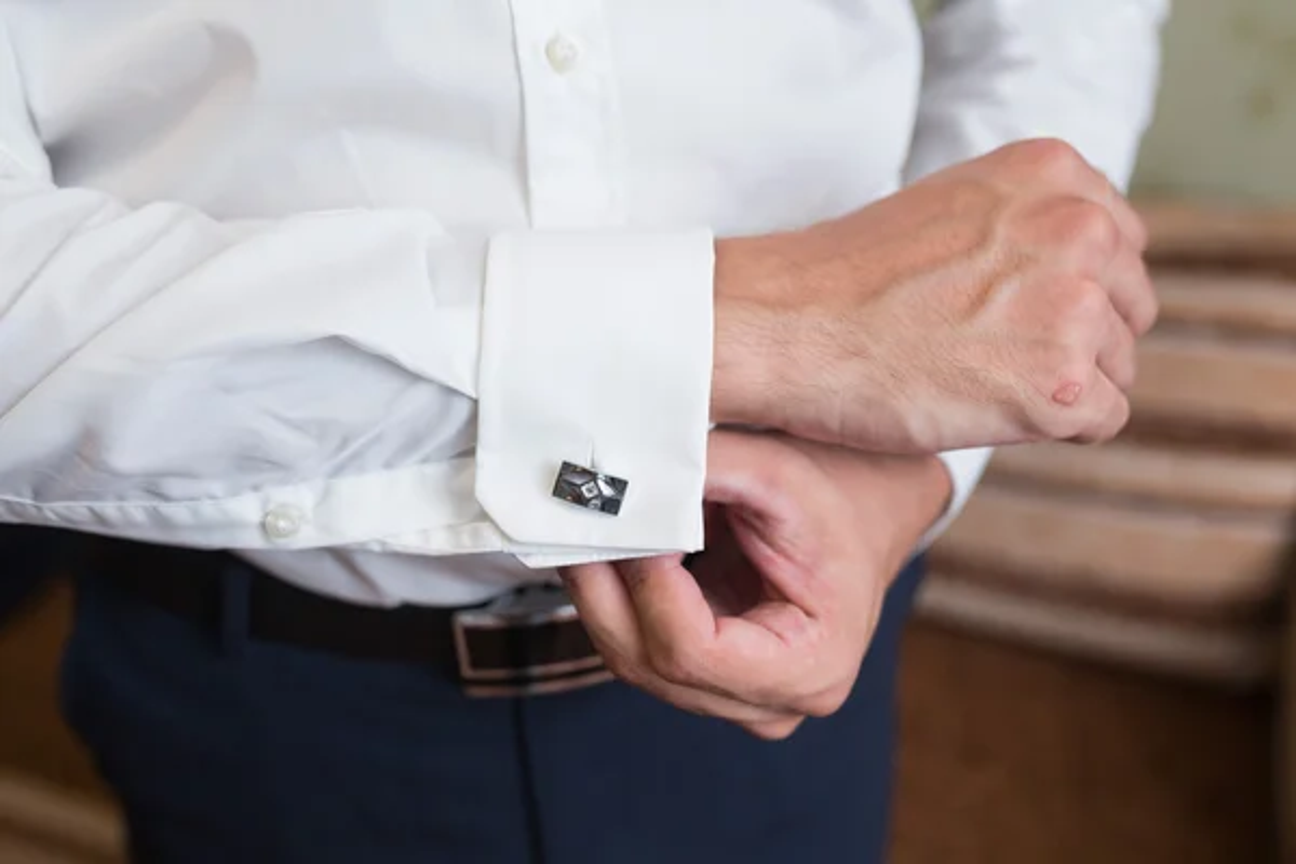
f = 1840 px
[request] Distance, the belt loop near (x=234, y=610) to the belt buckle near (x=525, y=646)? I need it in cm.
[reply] 10.7
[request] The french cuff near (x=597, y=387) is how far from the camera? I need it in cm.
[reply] 54.7
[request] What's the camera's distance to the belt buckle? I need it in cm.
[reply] 65.7
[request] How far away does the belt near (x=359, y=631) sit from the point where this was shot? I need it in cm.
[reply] 66.0
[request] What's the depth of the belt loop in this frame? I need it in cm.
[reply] 66.3
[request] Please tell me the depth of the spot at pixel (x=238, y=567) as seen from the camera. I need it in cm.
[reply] 66.0
